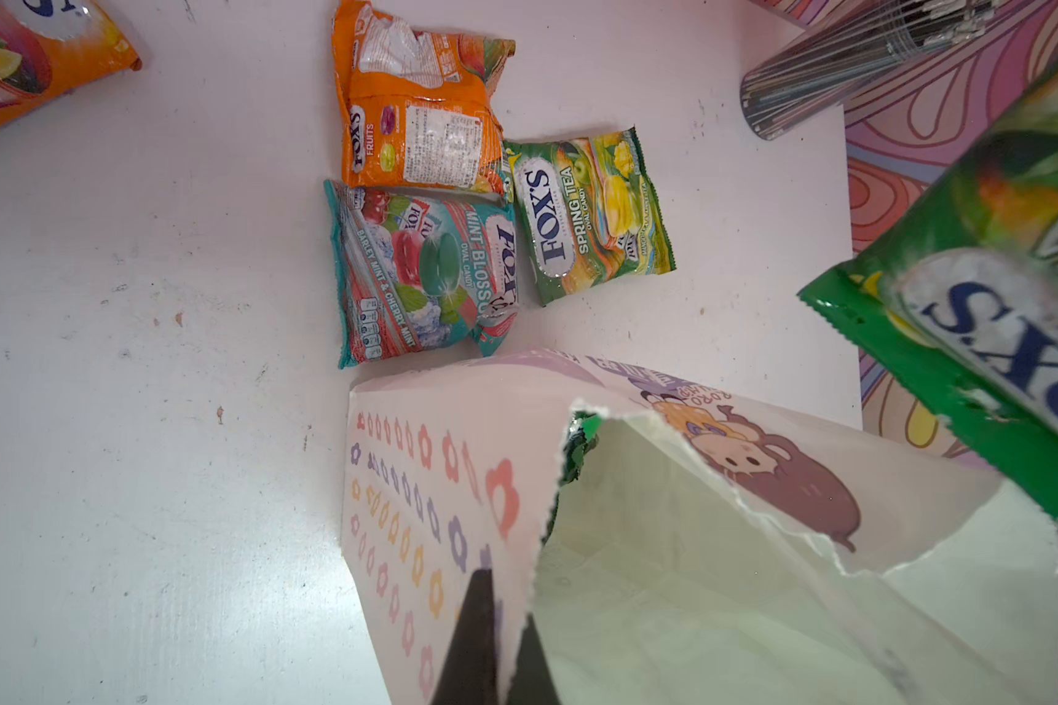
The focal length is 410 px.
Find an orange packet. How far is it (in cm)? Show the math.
Pixel: (415, 80)
Edges: (338, 92), (489, 99)
Size in pixels = sqrt((489 - 338)^2 + (99 - 92)^2) = 151 px
Actual size: about 10.9 cm
Distance = focal length * actual size / size in pixels = 410 * 10.9 / 151 = 29.6 cm
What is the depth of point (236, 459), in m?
0.279
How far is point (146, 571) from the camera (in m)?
0.257
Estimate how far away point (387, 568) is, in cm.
14.5
